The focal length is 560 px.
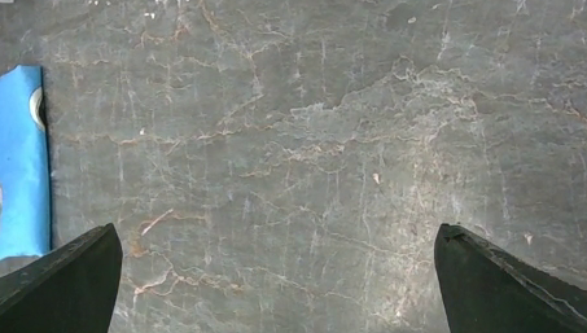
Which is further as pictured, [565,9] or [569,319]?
[565,9]

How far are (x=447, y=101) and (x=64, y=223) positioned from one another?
0.298 meters

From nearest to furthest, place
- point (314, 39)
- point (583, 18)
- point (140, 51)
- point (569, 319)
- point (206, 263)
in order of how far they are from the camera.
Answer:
point (569, 319) → point (583, 18) → point (314, 39) → point (206, 263) → point (140, 51)

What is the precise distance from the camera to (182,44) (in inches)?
13.47

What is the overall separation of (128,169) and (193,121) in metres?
0.067

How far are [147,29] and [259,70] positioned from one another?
98 millimetres

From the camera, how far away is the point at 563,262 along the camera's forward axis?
22.4cm

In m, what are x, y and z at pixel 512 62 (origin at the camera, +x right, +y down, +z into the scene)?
(0.091, -0.043, 0.235)

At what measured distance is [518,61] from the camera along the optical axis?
23.3cm

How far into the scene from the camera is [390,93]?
0.265m

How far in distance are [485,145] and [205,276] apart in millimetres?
179

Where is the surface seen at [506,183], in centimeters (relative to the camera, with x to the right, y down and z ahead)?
(8.9, 0.7, 23.6)

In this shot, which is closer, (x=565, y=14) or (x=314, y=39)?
(x=565, y=14)

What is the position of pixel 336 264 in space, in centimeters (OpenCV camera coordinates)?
(2.1, 5.0, 28.2)

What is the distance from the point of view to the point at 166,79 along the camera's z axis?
350 millimetres

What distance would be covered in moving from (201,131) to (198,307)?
10.6cm

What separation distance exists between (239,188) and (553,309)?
9.45 inches

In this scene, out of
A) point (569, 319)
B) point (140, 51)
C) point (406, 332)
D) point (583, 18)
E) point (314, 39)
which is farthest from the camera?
point (140, 51)

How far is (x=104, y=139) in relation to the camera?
0.385 m

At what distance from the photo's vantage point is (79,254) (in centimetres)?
11.8

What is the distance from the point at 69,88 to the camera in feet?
1.336

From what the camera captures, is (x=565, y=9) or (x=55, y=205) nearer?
(x=565, y=9)

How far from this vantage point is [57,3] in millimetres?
415
